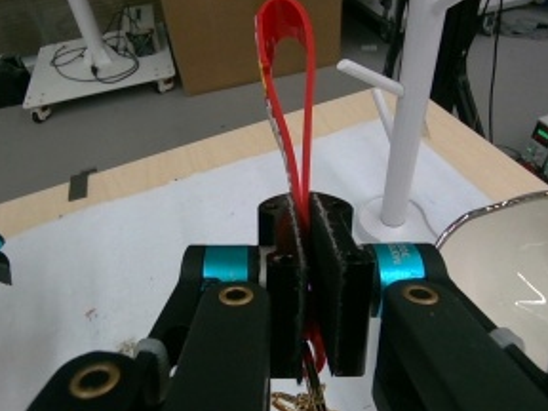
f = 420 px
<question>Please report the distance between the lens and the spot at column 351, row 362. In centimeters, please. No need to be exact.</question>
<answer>8 cm from the camera.</answer>
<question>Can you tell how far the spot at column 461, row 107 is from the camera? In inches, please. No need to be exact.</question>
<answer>The camera is 48 in from the spot at column 461, row 107.</answer>
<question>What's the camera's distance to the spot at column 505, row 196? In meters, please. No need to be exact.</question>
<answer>Looks like 0.38 m.</answer>
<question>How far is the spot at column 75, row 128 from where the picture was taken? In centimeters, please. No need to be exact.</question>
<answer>170 cm or so.</answer>
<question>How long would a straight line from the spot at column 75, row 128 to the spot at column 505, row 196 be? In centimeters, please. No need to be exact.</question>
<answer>~171 cm</answer>
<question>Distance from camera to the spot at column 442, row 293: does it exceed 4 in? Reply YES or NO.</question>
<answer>NO</answer>
